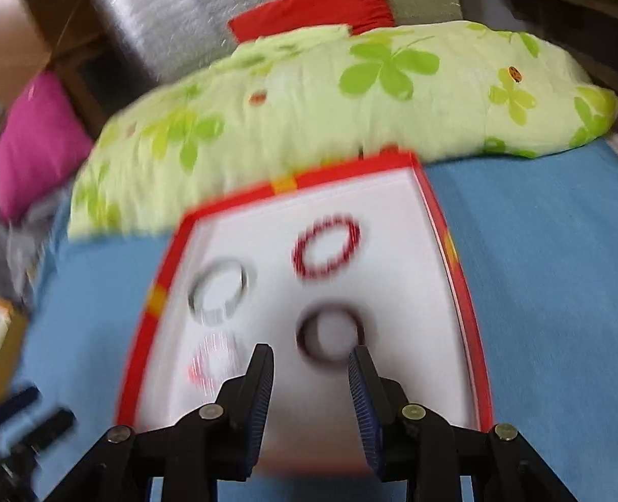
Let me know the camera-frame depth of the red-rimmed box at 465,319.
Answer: Its depth is about 0.177 metres.
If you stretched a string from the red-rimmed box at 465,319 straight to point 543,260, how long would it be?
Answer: Around 0.098 metres, point to point.
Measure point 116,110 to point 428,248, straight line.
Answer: I get 1.033 metres.
